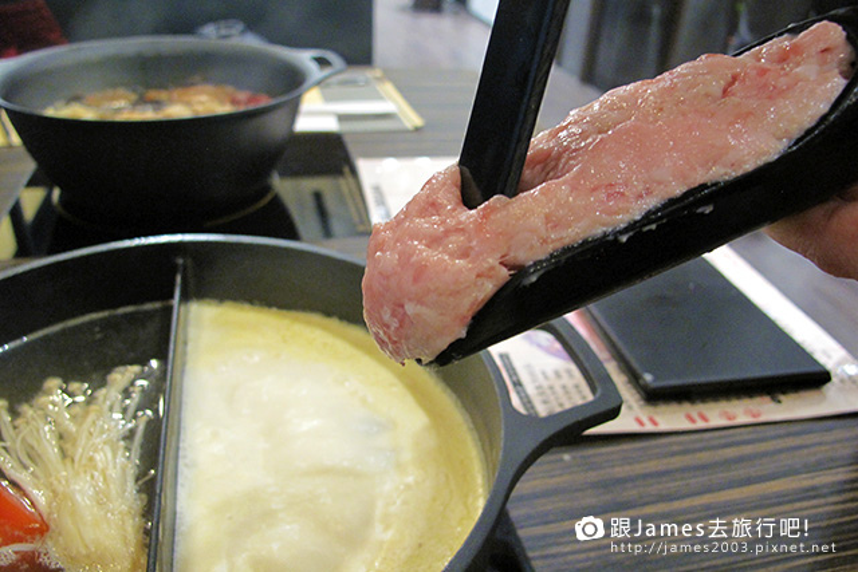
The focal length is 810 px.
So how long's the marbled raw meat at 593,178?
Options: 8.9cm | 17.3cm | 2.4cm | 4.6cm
17.3cm
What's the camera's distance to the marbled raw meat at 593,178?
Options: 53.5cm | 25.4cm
25.4cm
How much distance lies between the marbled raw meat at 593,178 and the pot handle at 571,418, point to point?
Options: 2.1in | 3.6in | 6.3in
3.6in
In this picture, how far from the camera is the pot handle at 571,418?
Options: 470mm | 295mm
295mm
